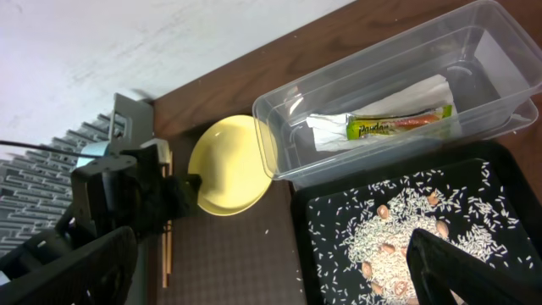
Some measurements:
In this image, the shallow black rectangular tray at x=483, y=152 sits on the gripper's right.
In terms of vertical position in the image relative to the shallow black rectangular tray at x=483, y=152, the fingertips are further down.
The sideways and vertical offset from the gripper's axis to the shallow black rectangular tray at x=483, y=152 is 26.7 centimeters to the right and 7.1 centimeters down.
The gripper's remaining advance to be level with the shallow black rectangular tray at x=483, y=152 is 24.0 centimeters.
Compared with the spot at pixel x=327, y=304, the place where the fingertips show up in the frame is higher.
